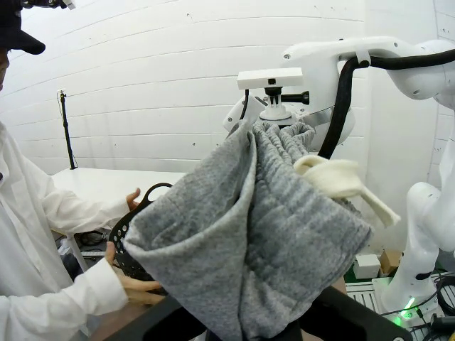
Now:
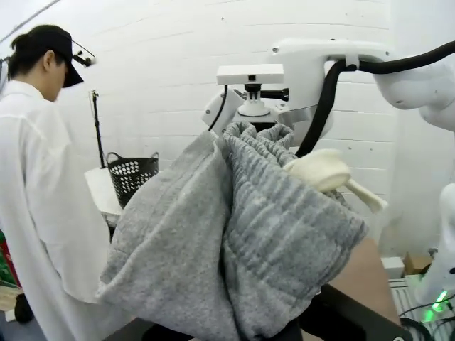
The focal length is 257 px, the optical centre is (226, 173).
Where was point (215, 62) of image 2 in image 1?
[180, 59]
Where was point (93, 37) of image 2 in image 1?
[63, 37]
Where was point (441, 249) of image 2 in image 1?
[407, 253]
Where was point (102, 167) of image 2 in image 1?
[72, 168]
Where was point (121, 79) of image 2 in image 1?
[90, 78]
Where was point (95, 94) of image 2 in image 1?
[63, 95]
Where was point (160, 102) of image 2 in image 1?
[127, 101]
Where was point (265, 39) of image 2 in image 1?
[231, 34]
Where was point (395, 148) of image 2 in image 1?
[368, 143]
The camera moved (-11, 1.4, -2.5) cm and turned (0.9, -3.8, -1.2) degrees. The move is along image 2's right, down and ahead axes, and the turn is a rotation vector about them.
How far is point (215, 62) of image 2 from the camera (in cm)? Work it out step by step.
In image 1: (180, 59)
Lens distortion: too large to triangulate
Estimated depth ≈ 170.0 cm
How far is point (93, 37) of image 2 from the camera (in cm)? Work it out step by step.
In image 1: (63, 37)
Lens distortion: too large to triangulate
Estimated depth ≈ 179.0 cm
